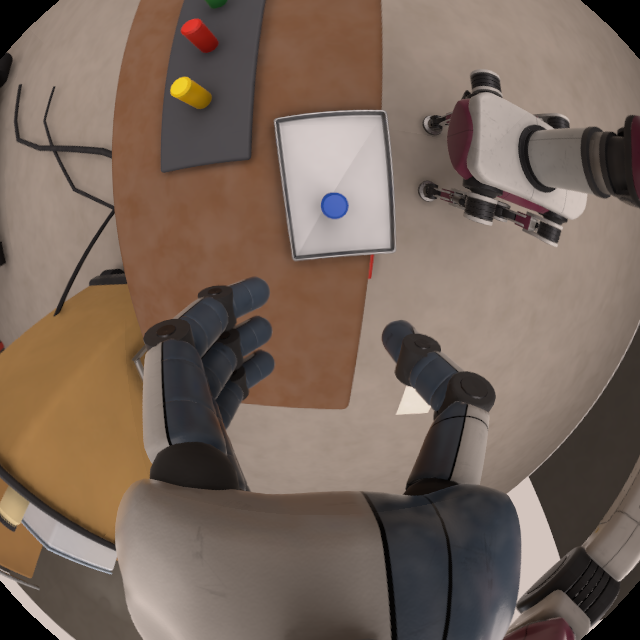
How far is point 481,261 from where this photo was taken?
3.574ft

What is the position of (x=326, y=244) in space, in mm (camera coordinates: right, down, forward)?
(8, -94, 300)

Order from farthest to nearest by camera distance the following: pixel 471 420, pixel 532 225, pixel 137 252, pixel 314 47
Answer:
pixel 532 225 > pixel 137 252 > pixel 314 47 > pixel 471 420

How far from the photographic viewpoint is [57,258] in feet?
3.441

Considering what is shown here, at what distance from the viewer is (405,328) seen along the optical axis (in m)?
0.123

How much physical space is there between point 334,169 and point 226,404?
0.268m

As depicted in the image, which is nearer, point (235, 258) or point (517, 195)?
point (235, 258)

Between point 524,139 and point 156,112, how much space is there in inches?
30.75

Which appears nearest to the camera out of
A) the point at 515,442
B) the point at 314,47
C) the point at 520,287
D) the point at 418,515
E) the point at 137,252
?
the point at 418,515

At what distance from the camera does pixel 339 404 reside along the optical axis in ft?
1.458

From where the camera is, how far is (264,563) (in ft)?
0.062

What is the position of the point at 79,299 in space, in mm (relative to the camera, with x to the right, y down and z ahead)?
(-1113, -95, 765)

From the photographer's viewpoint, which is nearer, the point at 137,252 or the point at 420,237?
the point at 137,252

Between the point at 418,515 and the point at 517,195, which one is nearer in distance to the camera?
the point at 418,515

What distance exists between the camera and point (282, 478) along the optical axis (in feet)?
7.251

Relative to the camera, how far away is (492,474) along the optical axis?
8.196 feet

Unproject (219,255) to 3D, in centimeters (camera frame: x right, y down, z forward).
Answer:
(-13.6, -8.7, 30.9)

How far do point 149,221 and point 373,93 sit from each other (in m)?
0.343

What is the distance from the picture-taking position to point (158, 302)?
34.4 centimetres

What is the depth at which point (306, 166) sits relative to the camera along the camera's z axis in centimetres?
25.2

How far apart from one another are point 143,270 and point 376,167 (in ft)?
1.196

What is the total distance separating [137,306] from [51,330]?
71.7 centimetres

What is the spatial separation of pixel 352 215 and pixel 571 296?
6.579ft
